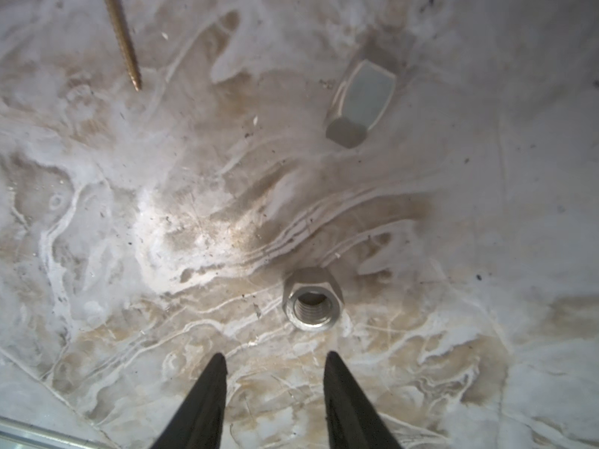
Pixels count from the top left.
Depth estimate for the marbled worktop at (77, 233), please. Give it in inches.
about 4.3 in
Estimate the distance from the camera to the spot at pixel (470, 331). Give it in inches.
about 5.0 in
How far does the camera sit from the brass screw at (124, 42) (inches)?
about 3.3 in
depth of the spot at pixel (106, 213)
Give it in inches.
about 4.2 in
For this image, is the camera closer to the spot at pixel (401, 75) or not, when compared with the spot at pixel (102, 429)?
yes
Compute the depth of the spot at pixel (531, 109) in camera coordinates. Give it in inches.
about 3.6 in
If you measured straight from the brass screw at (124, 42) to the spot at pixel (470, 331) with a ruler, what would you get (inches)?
about 7.2 in
